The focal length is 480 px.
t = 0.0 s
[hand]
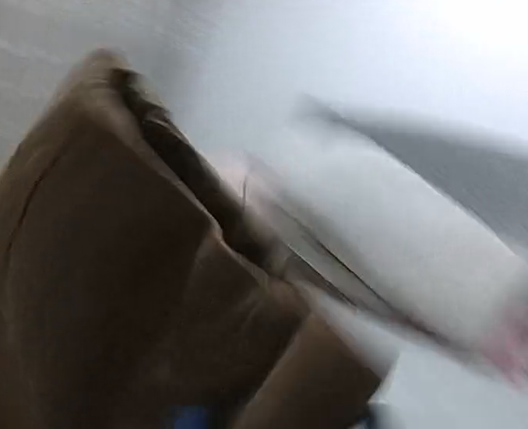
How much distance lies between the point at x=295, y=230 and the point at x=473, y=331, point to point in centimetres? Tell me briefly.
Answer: I get 61 cm.
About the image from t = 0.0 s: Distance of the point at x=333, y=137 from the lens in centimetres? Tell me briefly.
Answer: That's 154 cm.
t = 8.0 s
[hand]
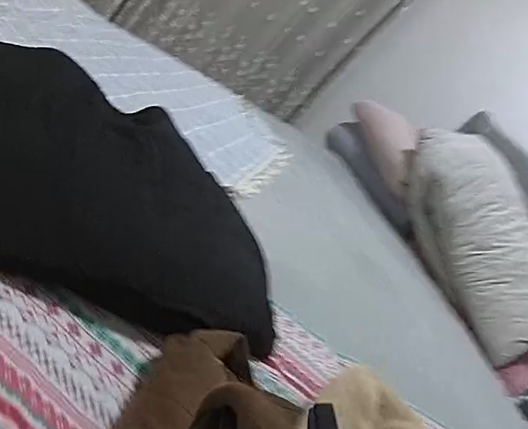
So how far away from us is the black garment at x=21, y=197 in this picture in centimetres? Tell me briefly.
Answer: About 39 cm from the camera.
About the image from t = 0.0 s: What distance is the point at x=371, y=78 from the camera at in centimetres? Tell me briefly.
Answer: Maybe 213 cm.
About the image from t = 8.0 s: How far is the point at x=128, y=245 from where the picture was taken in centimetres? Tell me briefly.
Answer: I'd estimate 44 cm.
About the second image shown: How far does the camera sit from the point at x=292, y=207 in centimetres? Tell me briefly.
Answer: It's 109 cm away.
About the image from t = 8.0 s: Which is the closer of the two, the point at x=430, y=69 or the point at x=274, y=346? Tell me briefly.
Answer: The nearer one is the point at x=274, y=346.
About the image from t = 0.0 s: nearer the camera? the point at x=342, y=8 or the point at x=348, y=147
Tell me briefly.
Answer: That's the point at x=348, y=147.
